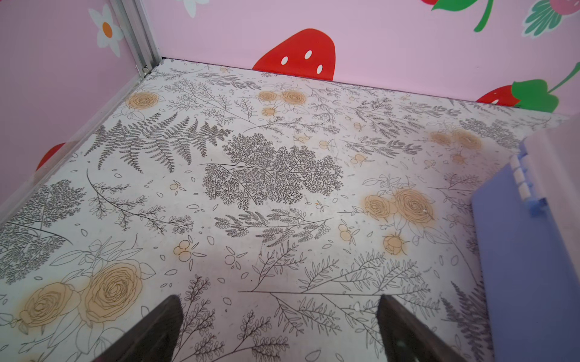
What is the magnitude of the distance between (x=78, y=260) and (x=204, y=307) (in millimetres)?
108

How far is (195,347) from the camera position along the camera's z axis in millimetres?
135

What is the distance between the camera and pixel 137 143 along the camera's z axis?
236mm

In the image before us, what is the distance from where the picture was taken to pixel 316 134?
0.272 m

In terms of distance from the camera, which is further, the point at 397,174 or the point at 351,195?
the point at 397,174

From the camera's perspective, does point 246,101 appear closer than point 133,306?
No

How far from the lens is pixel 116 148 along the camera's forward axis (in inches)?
9.03

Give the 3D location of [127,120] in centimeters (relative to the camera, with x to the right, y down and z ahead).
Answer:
(-19.6, -8.3, 25.7)

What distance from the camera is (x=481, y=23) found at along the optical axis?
1.040 ft

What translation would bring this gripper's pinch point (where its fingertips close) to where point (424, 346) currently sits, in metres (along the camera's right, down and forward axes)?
(0.046, -0.005, -0.030)

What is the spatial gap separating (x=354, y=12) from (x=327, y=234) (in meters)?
0.340

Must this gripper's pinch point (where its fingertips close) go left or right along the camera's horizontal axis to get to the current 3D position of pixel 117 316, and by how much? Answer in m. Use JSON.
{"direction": "left", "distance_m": 0.114}

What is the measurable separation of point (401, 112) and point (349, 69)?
13.0 cm

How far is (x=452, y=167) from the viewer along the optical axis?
0.842 feet

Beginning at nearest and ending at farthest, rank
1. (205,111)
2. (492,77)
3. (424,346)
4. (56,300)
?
(424,346) < (56,300) < (205,111) < (492,77)

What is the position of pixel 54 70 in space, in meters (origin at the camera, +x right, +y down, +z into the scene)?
(-0.283, -0.140, 0.253)

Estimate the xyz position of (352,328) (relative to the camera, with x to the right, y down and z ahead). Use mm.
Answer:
(52, 95, 148)

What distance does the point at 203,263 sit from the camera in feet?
0.544

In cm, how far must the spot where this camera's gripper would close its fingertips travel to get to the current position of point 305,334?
7.0

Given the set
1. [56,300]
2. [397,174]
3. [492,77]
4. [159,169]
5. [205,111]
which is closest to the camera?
[56,300]

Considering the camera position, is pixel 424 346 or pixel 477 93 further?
pixel 477 93

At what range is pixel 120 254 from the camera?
0.165m

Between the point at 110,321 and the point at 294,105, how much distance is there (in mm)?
299

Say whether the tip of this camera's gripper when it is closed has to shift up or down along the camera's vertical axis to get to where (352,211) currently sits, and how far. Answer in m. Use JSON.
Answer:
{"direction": "up", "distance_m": 0.030}

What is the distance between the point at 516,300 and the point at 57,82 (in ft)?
1.645

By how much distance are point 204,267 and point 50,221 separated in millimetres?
143

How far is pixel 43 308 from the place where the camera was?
14.0 centimetres
